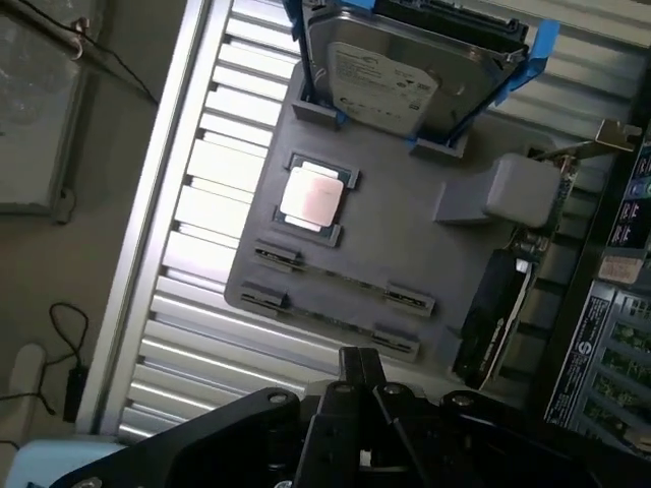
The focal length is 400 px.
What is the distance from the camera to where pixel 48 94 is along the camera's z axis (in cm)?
102.8

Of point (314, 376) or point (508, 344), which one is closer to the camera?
point (508, 344)

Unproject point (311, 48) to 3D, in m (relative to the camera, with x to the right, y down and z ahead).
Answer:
(-0.007, -0.106, 0.210)

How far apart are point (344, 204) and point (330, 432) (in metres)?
0.25

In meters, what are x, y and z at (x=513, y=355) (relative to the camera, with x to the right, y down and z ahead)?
(0.156, 0.088, 0.329)

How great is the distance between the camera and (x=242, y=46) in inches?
12.96

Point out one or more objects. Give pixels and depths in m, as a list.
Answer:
- processor chip (310, 195): 0.307 m
- silver hard drive (391, 76): 0.214 m
- grey fixture plate (407, 234): 0.319 m

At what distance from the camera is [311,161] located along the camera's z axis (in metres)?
0.31

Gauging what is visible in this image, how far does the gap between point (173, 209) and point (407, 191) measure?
0.633ft

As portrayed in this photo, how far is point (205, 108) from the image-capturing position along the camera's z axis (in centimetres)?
33.1

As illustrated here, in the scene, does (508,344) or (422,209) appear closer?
(508,344)

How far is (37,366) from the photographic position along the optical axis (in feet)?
3.97

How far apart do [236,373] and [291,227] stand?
0.442ft

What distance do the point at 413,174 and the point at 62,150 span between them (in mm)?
1129

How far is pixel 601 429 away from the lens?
280 mm

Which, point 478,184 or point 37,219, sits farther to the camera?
point 37,219

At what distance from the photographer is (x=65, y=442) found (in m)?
0.31

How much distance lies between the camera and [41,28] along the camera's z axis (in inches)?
18.07
